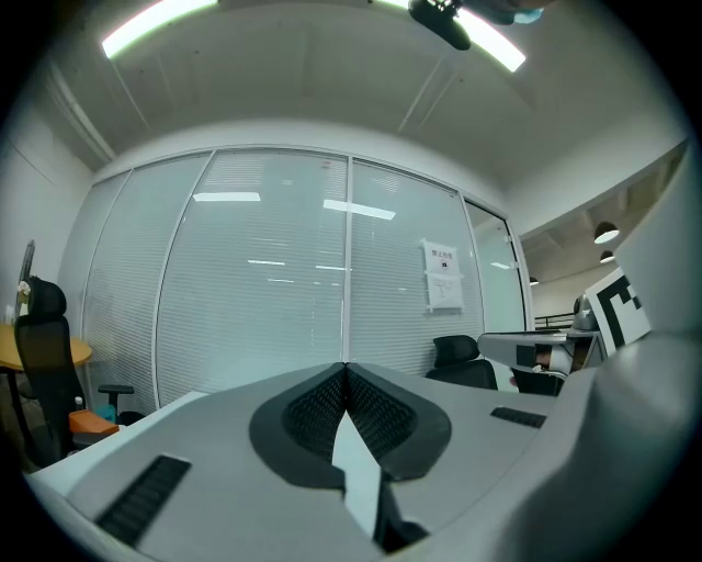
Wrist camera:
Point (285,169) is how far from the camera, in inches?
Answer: Maybe 40 in.
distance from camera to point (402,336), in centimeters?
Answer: It's about 93 cm away.
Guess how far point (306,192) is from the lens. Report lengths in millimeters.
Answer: Estimated at 1005 mm.
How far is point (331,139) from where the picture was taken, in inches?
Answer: Its depth is about 46 in.
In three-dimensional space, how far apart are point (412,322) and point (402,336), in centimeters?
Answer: About 12 cm, straight-line.
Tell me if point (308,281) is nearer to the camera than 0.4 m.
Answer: Nope
